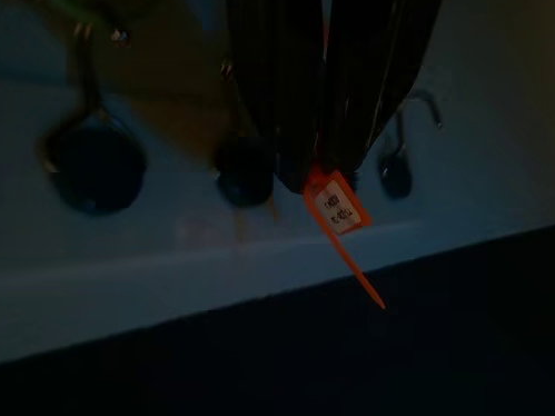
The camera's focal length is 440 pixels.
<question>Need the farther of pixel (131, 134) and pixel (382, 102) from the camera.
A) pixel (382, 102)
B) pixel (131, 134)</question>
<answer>B) pixel (131, 134)</answer>
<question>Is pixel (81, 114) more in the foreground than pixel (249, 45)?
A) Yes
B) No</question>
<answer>B) No</answer>
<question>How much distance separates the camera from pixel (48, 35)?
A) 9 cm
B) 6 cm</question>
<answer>A) 9 cm</answer>
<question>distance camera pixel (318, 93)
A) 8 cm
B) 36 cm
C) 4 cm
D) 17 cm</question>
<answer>A) 8 cm</answer>
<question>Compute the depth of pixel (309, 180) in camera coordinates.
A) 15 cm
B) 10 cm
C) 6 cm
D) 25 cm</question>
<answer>B) 10 cm</answer>
